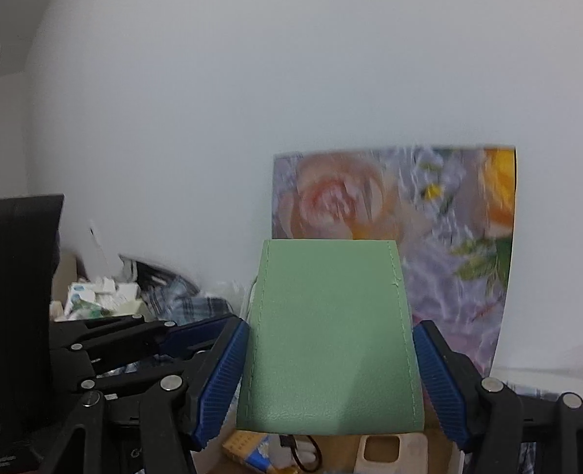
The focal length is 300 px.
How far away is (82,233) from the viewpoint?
3.258 feet

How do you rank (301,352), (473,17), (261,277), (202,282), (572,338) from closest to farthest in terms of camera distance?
(301,352), (261,277), (473,17), (572,338), (202,282)

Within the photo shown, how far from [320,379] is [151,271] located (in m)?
0.567

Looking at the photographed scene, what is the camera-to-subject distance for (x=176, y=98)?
1.599ft

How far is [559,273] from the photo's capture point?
0.783 ft

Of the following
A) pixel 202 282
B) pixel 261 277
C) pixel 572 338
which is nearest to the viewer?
pixel 261 277

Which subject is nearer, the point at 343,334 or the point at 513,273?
the point at 343,334

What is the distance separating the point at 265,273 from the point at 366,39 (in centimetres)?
30.4

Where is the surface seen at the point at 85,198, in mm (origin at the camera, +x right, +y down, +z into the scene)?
(-744, -140, 882)

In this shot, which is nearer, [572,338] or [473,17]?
[473,17]

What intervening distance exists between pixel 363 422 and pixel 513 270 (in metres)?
0.291

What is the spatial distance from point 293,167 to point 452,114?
0.204m

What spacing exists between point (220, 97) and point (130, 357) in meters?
0.403

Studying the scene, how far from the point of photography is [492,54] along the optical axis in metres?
0.219

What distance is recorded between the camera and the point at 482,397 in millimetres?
61

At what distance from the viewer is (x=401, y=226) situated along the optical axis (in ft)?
0.986

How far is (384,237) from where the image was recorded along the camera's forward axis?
0.313 metres

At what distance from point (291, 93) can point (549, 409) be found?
402 mm

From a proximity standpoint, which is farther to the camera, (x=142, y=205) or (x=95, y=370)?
(x=142, y=205)

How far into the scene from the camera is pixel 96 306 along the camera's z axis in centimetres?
45.8

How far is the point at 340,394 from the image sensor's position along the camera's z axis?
100mm

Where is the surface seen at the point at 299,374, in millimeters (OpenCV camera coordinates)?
(2, 53, 108)

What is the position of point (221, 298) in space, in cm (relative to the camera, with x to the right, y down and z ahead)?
(-11.8, 10.1, 48.0)
